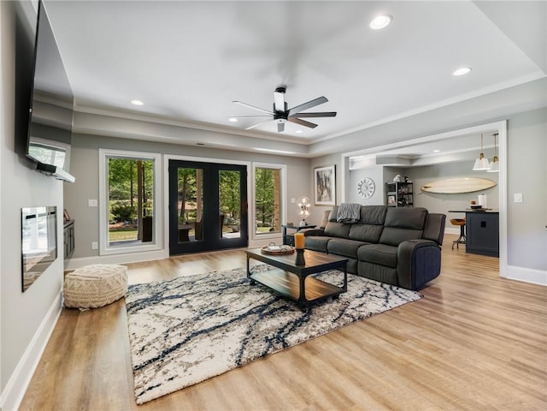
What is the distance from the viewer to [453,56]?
9.21ft

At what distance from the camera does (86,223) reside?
4738 mm

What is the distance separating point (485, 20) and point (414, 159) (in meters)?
8.10

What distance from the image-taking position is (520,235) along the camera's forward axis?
3789 mm

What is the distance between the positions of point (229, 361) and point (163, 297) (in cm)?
161

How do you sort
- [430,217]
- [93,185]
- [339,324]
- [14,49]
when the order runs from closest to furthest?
[14,49], [339,324], [430,217], [93,185]

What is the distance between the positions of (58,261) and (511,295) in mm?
5233

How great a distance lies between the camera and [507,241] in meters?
3.90

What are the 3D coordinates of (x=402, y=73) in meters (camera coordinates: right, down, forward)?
(1.53, -1.57, 3.18)

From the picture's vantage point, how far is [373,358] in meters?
1.95

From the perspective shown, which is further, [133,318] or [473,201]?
[473,201]

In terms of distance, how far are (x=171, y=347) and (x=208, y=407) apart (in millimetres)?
730

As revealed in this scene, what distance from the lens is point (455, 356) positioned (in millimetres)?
1955

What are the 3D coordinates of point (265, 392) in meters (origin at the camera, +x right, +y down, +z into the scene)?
(-0.05, 1.13, 1.62)

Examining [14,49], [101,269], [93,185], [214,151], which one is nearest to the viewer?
[14,49]

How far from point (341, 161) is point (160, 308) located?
5.25m

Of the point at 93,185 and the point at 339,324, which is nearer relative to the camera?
the point at 339,324

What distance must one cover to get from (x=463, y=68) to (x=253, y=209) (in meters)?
4.70

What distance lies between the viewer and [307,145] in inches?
273

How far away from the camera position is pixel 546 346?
2074 millimetres

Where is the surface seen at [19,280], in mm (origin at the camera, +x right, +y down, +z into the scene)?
(-1605, 472, 1685)

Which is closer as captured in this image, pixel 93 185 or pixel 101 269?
pixel 101 269

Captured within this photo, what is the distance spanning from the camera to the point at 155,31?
238 centimetres
